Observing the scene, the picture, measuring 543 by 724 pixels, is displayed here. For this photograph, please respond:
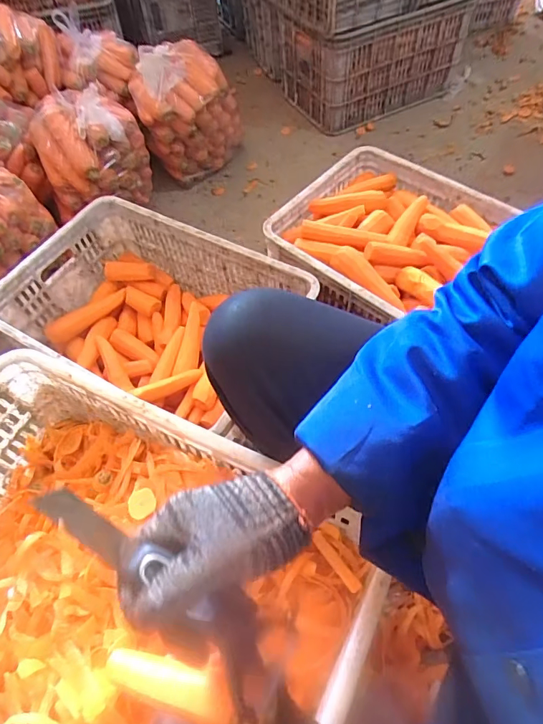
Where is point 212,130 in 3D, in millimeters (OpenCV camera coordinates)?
(-170, -665, 1286)

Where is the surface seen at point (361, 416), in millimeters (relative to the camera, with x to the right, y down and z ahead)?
(66, 40, 328)

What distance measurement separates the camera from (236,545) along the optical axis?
278 mm

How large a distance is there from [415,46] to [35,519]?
1.633 metres

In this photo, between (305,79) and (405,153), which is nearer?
(405,153)

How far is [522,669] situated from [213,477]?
414mm

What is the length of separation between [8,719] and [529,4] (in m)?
2.715

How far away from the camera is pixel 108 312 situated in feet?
3.185

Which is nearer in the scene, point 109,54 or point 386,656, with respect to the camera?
point 386,656

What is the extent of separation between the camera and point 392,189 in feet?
3.109

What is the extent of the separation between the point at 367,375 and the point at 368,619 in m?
0.263

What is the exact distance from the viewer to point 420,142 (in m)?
1.443

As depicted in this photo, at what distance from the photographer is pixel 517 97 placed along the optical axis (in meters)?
1.527

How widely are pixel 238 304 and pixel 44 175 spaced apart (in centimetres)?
99.3

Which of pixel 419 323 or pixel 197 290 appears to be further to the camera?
pixel 197 290

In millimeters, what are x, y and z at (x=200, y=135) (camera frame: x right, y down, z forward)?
(-199, -640, 1262)

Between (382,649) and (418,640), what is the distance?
0.184ft

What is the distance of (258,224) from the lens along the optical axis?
4.217 ft

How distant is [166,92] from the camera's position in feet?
3.909

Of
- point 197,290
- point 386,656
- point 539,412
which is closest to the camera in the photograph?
point 539,412

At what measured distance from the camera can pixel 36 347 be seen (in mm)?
743

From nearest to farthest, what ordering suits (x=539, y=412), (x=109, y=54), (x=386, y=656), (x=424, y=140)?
(x=539, y=412) → (x=386, y=656) → (x=109, y=54) → (x=424, y=140)

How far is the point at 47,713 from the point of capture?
1.641 ft
